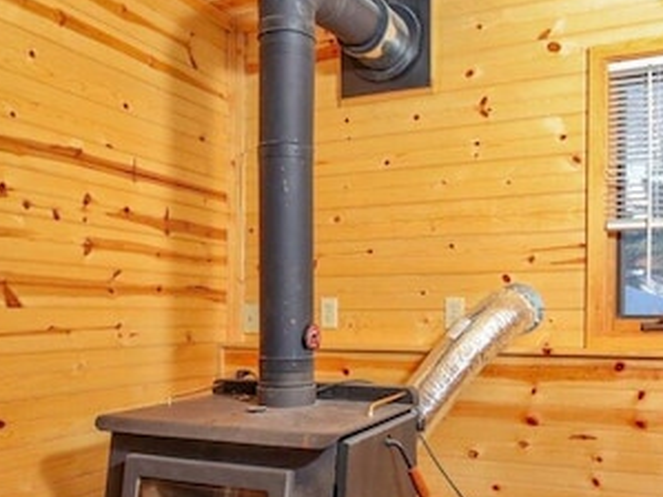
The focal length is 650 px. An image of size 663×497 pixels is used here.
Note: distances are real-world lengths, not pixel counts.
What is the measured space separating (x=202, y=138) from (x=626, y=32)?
1607 millimetres

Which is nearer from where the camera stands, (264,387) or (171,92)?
(264,387)

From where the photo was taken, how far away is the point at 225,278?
2.81 m

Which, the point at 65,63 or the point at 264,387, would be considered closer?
the point at 264,387

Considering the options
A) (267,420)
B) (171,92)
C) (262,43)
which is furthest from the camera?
(171,92)

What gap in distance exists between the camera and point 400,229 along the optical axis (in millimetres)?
2431

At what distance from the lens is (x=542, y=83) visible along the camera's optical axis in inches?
88.0

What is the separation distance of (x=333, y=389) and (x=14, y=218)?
3.40ft

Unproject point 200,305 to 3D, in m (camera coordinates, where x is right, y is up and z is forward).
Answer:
(-0.52, -0.24, 2.68)

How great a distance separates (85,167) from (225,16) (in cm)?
100

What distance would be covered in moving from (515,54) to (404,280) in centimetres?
87

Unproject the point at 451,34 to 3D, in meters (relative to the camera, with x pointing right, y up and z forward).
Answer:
(0.44, 0.75, 2.40)

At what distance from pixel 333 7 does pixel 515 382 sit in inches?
51.5

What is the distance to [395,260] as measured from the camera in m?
2.43

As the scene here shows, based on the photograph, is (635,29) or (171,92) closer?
(635,29)

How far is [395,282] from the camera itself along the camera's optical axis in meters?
2.42

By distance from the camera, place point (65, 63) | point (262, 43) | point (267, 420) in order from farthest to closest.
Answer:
1. point (65, 63)
2. point (262, 43)
3. point (267, 420)

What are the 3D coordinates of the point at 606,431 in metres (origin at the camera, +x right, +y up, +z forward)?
(0.89, -0.59, 2.00)

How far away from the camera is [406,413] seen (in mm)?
1742

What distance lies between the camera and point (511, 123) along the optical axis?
7.45 feet

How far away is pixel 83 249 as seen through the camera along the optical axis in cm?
219

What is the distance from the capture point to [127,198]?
2384mm

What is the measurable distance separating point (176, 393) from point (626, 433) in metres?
1.63
